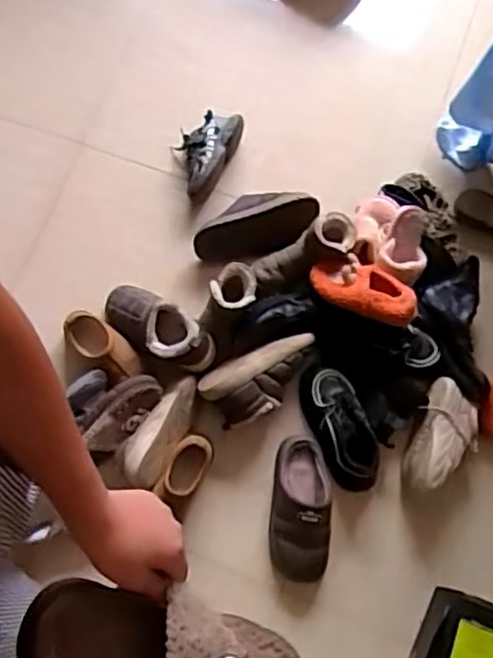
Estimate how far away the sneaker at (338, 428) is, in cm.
138.8
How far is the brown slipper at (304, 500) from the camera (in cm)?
136.6
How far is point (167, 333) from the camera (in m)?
1.381
